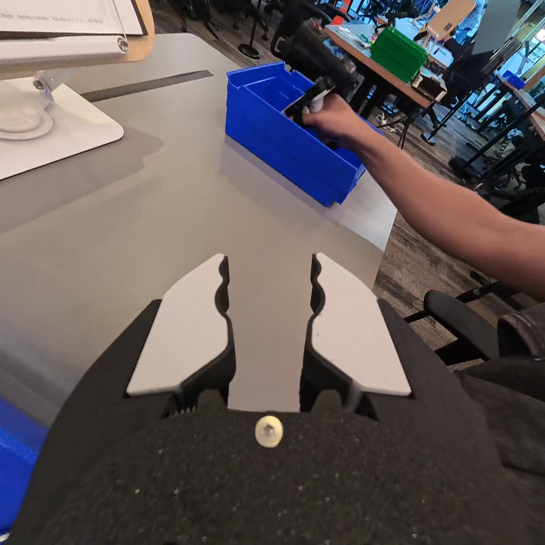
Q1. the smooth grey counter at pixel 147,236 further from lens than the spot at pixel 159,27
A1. nope

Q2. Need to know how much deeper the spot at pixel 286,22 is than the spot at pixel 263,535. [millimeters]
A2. 1613 mm

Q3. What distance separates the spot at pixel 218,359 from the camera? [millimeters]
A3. 68 mm

